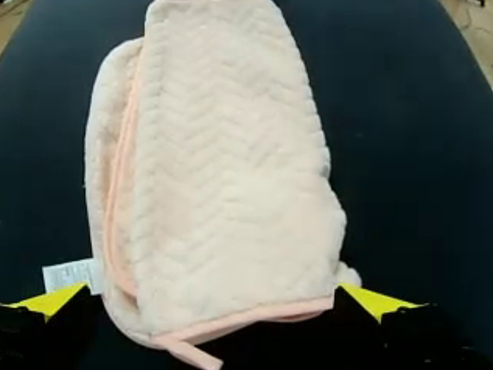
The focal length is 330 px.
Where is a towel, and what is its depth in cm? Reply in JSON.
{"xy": [220, 154], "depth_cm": 25.4}
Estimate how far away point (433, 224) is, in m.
0.237
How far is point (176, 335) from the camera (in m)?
0.175
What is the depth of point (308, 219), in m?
0.206
